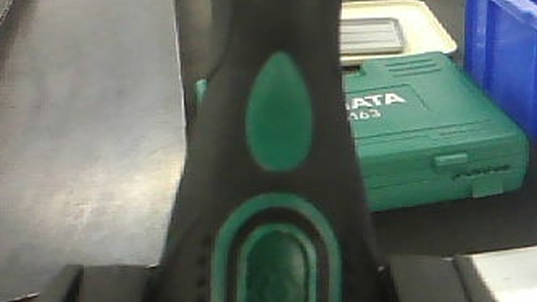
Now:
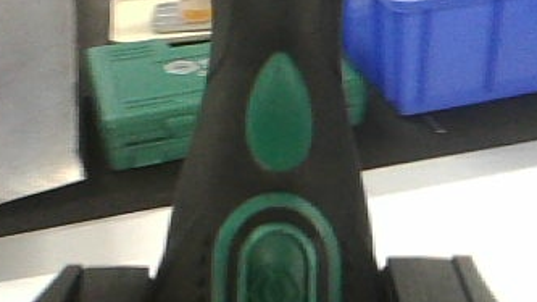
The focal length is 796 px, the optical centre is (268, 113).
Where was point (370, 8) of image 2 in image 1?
[533, 47]
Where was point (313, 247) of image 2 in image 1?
moved
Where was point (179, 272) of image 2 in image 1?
on the gripper
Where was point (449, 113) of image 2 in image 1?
out of view
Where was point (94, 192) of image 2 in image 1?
hidden
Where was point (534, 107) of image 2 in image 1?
out of view
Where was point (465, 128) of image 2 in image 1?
out of view
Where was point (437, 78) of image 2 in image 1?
out of view
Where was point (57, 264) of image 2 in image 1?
out of view
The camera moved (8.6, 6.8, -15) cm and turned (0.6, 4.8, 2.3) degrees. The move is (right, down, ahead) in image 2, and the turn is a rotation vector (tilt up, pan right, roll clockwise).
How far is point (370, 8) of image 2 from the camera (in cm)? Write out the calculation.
Same point in image 1: (533, 47)
Lens distortion: small
Without the rotation = (533, 47) rotated by (-0.6, -4.8, -2.3) degrees = (458, 48)
Disparity in x = 458 − 370 = 88 px
Pixels from centre = 458 − 268 = 190 px
Depth = (focal length × move right − pixels from centre × move ahead) ÷ disparity = (796 × 8.6 − 190 × (-15)) ÷ 88 = (6845.6 − (-2850)) ÷ 88 = 9695.6 ÷ 88 = 110.2 cm
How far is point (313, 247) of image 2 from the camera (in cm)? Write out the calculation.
Same point in image 1: it moved, so can't triangulate
Estimated depth ≈ 10.2 cm
